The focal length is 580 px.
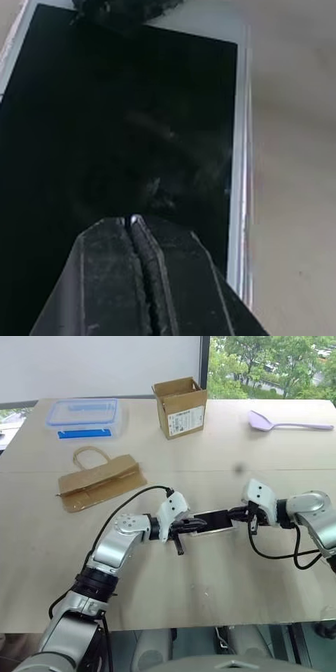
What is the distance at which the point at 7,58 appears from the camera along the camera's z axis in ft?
0.424

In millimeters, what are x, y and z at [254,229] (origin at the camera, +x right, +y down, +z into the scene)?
(17, 12, 120)

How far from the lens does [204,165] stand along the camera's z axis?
0.123 metres

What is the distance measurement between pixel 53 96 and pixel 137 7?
0.093ft

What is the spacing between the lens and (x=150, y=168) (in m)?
0.119

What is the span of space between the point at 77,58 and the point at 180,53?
0.024 metres

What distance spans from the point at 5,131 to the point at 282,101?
0.223ft

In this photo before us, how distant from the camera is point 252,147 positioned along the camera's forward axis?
0.135m

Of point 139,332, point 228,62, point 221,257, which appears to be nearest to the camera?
point 139,332

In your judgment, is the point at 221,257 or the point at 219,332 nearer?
the point at 219,332

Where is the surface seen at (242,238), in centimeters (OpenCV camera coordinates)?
(1.4, 1.4, 11.3)

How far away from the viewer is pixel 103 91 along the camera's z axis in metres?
0.130

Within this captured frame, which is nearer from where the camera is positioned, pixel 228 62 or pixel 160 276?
pixel 160 276

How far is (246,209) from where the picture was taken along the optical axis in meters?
0.119

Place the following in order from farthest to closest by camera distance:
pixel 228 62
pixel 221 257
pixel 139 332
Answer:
pixel 228 62
pixel 221 257
pixel 139 332

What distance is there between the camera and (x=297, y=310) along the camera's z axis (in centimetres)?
11.0

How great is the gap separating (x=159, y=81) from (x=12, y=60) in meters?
0.033

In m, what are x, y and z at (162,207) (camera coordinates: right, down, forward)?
(-0.001, 0.008, 0.114)

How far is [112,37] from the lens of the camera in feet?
0.454

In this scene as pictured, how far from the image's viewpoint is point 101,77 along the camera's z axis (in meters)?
0.132

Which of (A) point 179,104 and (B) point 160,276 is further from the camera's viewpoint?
(A) point 179,104

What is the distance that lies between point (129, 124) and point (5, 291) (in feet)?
0.158
